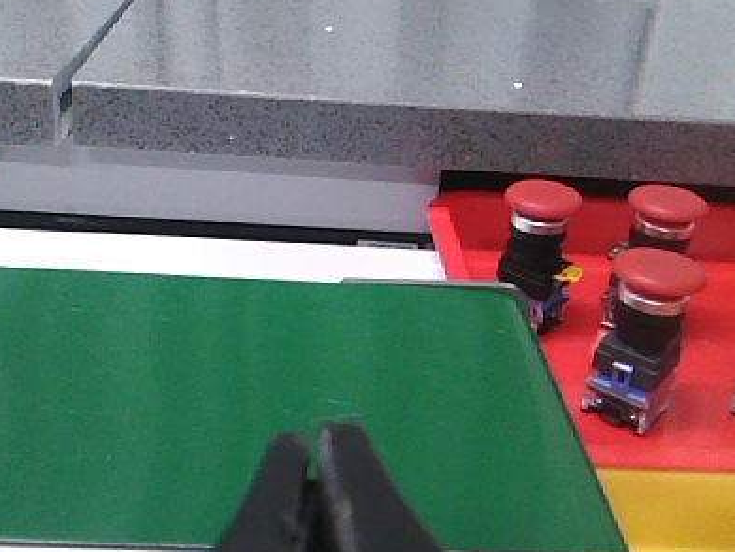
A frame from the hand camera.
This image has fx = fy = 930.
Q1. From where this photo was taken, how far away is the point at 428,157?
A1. About 21.2 in.

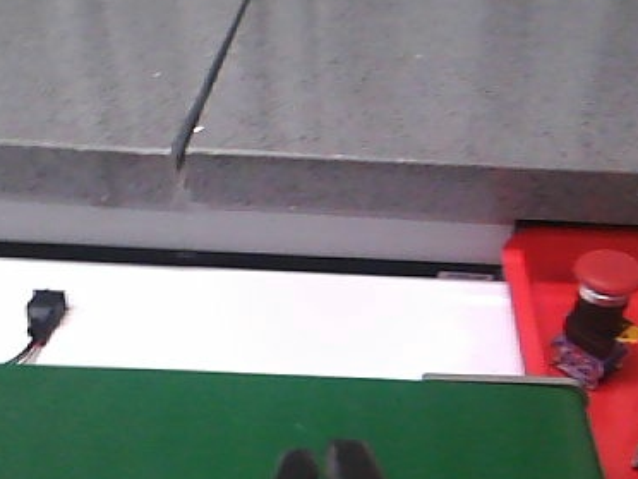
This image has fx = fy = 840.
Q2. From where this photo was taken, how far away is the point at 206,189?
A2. About 21.4 in.

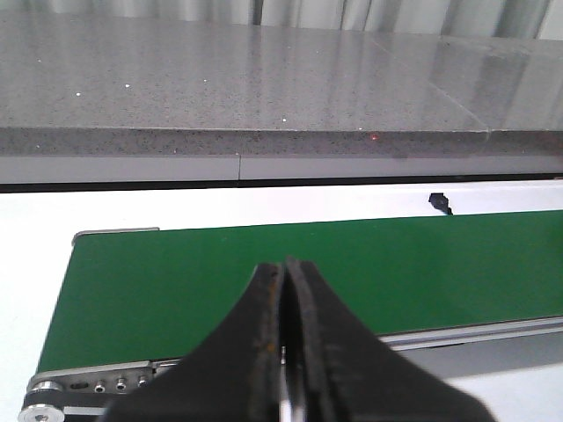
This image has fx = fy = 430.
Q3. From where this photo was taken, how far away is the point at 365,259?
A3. About 16.6 in.

